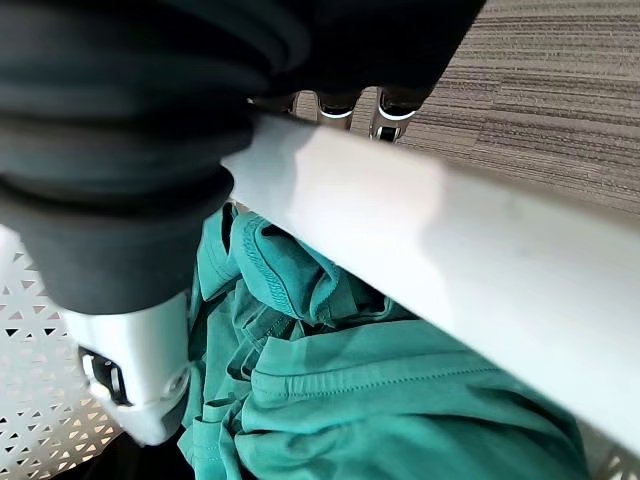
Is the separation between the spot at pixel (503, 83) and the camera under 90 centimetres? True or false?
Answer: True.
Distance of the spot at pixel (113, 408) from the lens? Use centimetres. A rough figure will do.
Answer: About 8 centimetres.
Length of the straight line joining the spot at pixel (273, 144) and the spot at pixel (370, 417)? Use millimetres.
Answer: About 95 millimetres.
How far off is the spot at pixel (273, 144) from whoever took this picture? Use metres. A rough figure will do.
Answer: About 0.08 metres.
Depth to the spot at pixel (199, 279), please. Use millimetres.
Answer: About 175 millimetres.
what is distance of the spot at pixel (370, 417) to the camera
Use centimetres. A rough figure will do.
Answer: About 11 centimetres.
